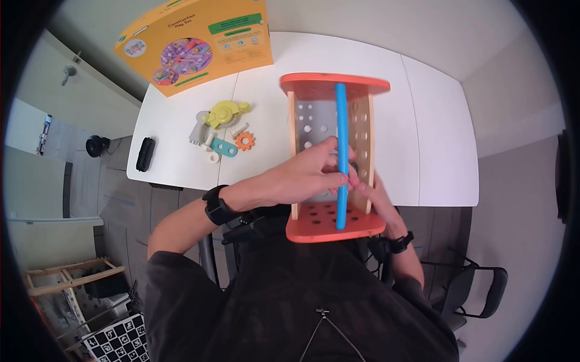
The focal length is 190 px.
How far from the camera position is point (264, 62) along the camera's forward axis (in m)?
0.51

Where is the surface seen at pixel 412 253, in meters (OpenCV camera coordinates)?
(0.287, 0.176, 0.327)

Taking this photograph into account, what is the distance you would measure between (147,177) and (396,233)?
0.73m

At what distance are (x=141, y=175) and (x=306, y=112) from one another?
0.57 m

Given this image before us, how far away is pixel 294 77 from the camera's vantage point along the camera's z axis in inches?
8.94

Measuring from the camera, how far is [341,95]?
0.794 feet

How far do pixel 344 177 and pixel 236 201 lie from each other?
0.490 ft

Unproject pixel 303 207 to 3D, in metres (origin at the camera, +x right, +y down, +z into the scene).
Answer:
(0.034, 0.064, 0.385)

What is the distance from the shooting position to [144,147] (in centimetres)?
49.1

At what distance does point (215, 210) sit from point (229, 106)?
0.34m

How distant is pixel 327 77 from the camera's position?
21.8 cm

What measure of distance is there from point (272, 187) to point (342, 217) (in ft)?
0.44

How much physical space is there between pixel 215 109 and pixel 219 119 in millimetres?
33

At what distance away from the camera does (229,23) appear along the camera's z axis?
0.32m

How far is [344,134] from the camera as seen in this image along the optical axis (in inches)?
9.98

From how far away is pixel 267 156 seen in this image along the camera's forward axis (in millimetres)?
497

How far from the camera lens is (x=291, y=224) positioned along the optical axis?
319 mm

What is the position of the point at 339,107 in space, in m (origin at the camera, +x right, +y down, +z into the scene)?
(0.075, -0.100, 0.246)

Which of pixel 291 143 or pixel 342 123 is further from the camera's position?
pixel 291 143
